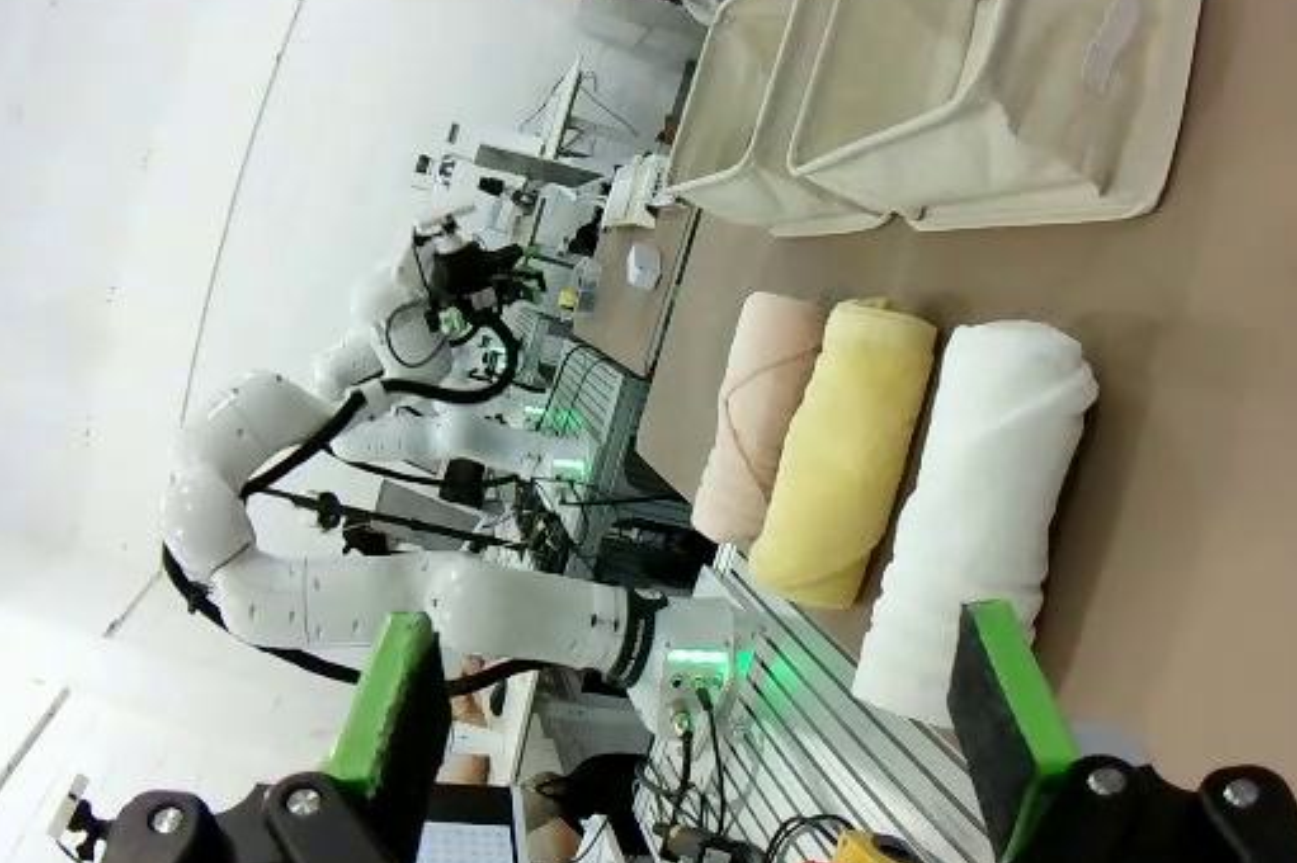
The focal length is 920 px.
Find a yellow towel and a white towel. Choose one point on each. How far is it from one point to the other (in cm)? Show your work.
Yellow towel: pixel (849, 437), depth ≈ 61.5 cm
White towel: pixel (1016, 387), depth ≈ 44.2 cm
Gap in the image plane ≈ 6.9 cm
Depth gap = 61.5 - 44.2 = 17.3 cm
Straight-line distance = √(gap in the image plane² + depth gap²) = √(6.9² + 17.3²) = 18.6 cm
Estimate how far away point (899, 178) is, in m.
0.569
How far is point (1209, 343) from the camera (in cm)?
40.6
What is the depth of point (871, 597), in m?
0.631
